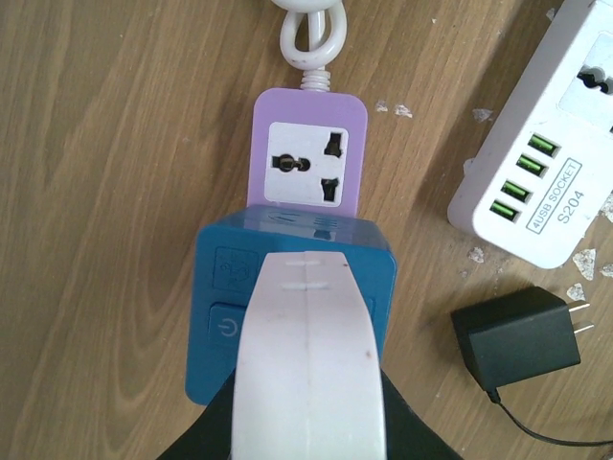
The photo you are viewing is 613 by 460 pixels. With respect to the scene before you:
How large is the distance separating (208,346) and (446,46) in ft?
0.56

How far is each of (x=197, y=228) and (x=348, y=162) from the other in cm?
8.9

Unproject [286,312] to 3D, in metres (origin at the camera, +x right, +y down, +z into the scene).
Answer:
(-0.003, 0.014, 0.065)

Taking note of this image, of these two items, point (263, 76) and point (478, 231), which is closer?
point (478, 231)

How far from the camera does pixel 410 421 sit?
62 millimetres

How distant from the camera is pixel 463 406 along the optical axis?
213mm

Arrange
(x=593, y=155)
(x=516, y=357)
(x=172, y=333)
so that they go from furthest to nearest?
(x=172, y=333)
(x=516, y=357)
(x=593, y=155)

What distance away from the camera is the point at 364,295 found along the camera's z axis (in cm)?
10.5

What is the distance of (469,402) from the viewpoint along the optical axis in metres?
0.21

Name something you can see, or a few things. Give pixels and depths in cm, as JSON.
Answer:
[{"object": "blue cube adapter", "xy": [225, 288], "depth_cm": 11.0}, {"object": "purple power strip", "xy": [306, 154], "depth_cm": 16.1}]

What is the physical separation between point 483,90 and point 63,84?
0.688ft

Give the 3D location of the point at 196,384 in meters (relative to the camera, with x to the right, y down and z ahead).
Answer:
(-0.034, 0.047, 0.116)

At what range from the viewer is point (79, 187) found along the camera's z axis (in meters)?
0.20

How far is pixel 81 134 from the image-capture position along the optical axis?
0.19m

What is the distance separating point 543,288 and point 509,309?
0.03 meters

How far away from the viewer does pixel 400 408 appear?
0.07 meters

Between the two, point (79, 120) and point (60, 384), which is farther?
point (60, 384)

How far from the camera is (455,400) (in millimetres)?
212
